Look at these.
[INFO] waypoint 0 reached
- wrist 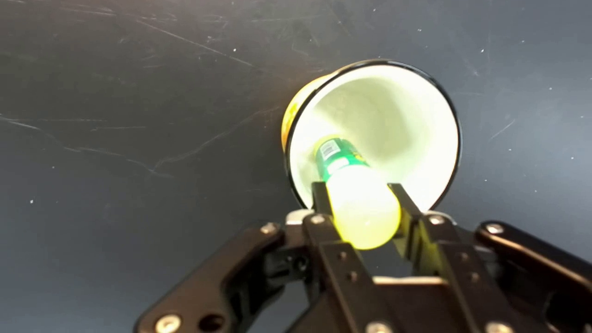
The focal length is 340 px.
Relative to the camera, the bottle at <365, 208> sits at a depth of 15.0 centimetres.
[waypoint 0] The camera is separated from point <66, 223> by 25.1 centimetres.
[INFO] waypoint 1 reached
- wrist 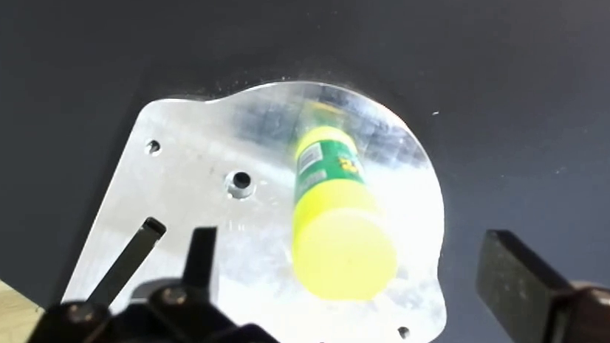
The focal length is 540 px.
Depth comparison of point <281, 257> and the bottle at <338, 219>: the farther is point <281, 257>.
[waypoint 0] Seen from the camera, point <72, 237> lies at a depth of 25.4 centimetres.
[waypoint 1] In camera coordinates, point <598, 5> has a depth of 26.8 centimetres.
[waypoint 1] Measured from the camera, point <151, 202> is 27.6 centimetres away.
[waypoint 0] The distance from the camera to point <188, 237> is 26.6 centimetres.
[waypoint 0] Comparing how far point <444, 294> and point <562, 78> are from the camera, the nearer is point <444, 294>.
